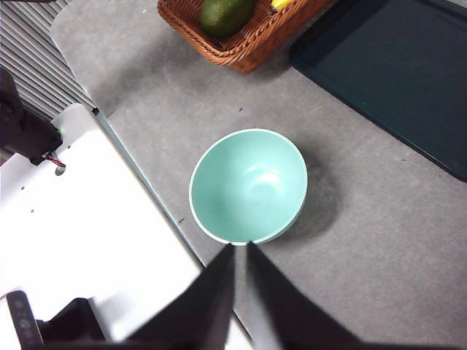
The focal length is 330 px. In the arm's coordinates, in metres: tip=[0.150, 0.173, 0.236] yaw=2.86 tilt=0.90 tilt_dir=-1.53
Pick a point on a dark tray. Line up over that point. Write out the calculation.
Dark tray: pixel (409, 79)
Spot straight below the gripper: (323, 307)
Offset right in the picture ~ 0.116 m
Offset up in the picture ~ 0.227 m
Picture right, in the arm's axes = (cos(yaw), sin(yaw)) = (cos(2.86), sin(2.86)) = (-0.961, 0.278)
Picture up, in the arm's axes = (-sin(yaw), cos(yaw)) = (-0.278, -0.961)
Move = offset right * picture right + offset up * picture up = 0.116 * (-0.961, 0.278) + 0.227 * (-0.278, -0.961) = (-0.175, -0.186) m
Goal = tip + move = (0.150, 0.173) + (-0.175, -0.186) = (-0.025, -0.013) m
Distance to move = sqrt((-0.175)**2 + (-0.186)**2) = 0.255 m
Lined up before the move (within 0.02 m)? 0.255 >= 0.02, so no
